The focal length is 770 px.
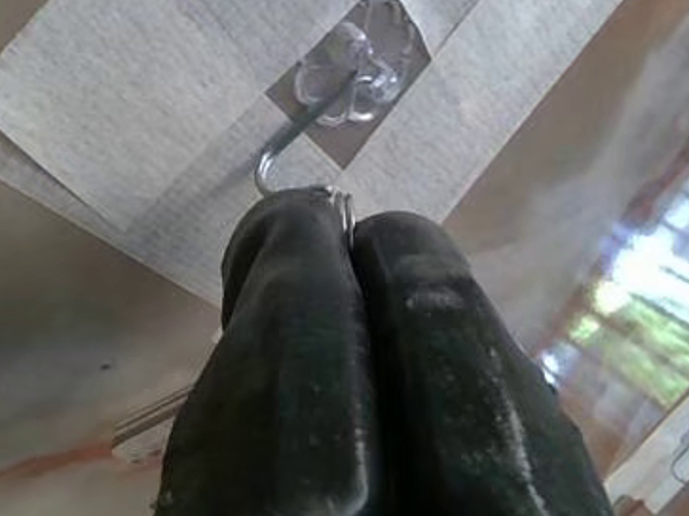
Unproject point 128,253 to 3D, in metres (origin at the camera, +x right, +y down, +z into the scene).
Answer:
(-0.033, -0.001, 0.116)

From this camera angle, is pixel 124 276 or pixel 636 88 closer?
pixel 124 276

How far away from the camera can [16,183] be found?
0.098m

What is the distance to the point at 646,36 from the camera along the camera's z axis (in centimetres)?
15.8

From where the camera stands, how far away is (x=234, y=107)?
0.111 metres

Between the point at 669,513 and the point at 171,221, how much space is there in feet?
1.197

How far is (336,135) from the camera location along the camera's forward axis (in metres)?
0.127

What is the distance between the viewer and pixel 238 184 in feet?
0.396

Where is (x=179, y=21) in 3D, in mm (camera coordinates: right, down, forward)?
(-22, -31, 99)

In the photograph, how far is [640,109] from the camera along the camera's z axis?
17.3cm

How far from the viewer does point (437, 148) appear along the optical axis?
14.2cm

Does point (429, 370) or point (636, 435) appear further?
point (636, 435)

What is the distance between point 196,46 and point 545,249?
11.2 centimetres

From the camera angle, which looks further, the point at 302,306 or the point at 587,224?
the point at 587,224

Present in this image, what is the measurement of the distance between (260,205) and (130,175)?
0.064 ft

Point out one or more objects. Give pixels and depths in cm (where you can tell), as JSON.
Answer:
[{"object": "taped hook", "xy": [283, 139], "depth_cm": 12.1}, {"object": "thin key ring", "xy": [348, 213]}]

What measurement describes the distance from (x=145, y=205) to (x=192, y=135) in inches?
0.51

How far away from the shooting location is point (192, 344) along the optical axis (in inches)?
5.38
